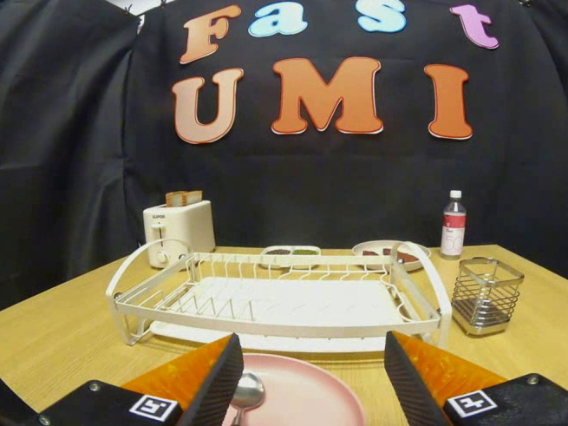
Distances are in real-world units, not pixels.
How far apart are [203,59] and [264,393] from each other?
111.4 centimetres

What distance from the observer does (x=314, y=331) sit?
0.25 meters

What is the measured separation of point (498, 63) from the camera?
656 mm

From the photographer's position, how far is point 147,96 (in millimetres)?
942

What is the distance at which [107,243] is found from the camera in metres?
0.90

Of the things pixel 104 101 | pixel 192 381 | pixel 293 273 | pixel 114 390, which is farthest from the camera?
pixel 104 101

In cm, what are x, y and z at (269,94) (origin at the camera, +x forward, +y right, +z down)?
(85.4, -5.6, -44.4)

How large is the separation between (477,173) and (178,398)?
3.203 feet

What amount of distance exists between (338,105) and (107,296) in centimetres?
82.3

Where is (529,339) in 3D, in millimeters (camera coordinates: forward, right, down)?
(224, 311, 187)

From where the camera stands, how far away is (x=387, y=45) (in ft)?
2.44

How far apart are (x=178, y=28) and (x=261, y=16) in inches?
14.50

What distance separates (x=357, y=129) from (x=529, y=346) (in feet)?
2.56

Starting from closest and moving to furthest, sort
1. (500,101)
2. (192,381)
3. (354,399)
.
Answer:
(192,381)
(354,399)
(500,101)

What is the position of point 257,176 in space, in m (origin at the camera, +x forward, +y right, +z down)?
(0.912, -0.088, -0.135)

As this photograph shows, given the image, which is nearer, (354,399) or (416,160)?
(354,399)

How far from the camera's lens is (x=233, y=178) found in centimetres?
93.2

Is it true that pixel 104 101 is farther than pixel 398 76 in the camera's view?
Yes

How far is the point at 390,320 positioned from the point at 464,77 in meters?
0.91

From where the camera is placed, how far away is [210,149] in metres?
0.93

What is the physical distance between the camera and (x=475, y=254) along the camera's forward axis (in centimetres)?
66.6

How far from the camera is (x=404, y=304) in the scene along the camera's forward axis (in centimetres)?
38.0

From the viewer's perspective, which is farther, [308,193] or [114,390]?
[308,193]
